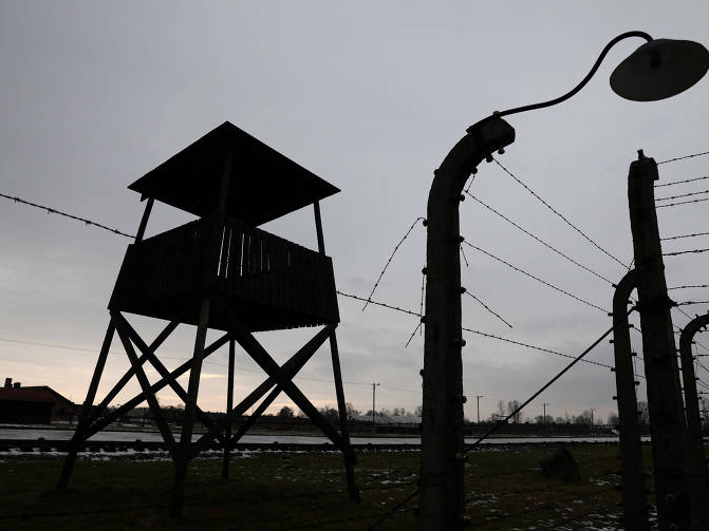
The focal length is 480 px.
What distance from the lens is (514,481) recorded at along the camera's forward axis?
41.5ft

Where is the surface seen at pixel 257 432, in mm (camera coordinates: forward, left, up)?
(52827, 10627, -18318)

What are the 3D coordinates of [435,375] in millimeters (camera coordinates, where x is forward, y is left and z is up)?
(3420, -586, -791)

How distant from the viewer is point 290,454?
65.3 ft

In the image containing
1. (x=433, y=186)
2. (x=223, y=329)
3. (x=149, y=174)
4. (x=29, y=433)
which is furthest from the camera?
(x=29, y=433)

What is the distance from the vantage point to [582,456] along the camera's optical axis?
25292 mm

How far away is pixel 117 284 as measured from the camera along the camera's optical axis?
10.4 metres

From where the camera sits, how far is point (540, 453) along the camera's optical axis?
26.8m

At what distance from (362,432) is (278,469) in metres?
53.8

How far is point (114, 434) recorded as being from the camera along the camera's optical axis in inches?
1404

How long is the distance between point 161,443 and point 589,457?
21310 mm

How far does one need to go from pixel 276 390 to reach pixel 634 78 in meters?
8.05

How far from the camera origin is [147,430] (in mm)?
47811

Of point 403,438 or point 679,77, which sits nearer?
point 679,77

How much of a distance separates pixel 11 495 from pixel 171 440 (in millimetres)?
3173

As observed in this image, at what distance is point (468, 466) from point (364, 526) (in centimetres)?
1224

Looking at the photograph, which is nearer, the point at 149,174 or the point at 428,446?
the point at 428,446

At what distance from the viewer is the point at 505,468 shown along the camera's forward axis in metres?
17.3

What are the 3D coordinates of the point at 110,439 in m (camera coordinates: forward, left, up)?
(27.62, 13.82, -9.89)

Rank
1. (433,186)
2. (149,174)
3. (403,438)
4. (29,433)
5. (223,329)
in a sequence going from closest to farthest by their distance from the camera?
1. (433,186)
2. (149,174)
3. (223,329)
4. (29,433)
5. (403,438)

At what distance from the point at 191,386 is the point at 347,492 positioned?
4288 mm

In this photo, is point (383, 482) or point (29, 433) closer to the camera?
point (383, 482)

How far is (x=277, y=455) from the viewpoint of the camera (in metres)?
19.2
